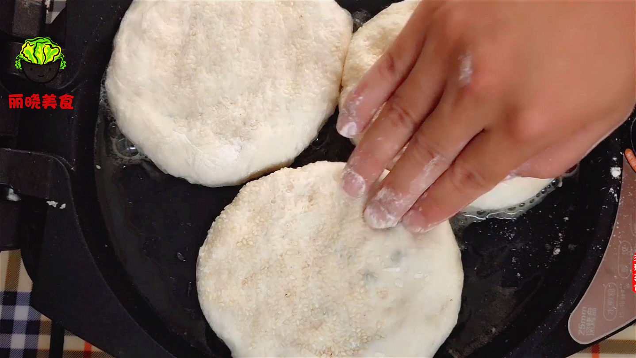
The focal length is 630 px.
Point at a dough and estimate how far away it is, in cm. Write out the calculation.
Position in the image: (509, 193)
Opposite edges: (464, 209), (553, 178)
Apparent size = sqrt((553 - 464)^2 + (209 - 178)^2) = 94 px
True size ≈ 4.8 cm
Distance from the camera = focal length * true size / apparent size = 630 * 4.8 / 94 = 32.2 cm
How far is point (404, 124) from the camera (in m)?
0.28
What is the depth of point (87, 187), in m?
0.34
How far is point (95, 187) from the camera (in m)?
0.34
